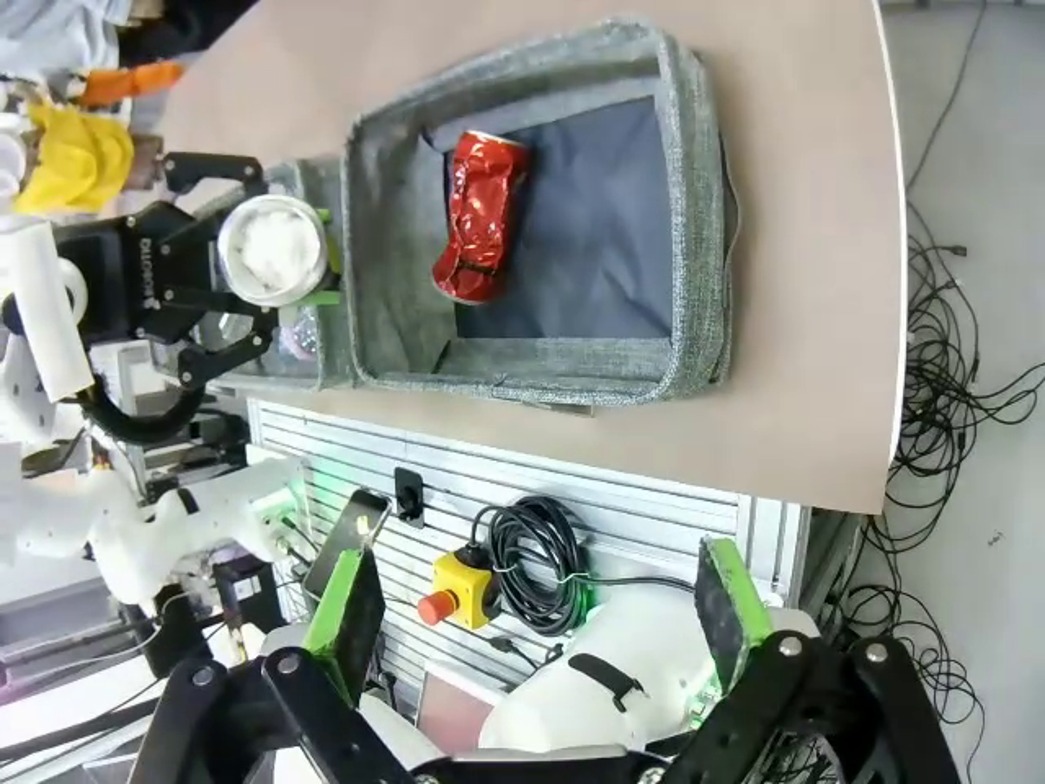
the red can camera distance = 41.8 cm
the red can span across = 4.9 cm
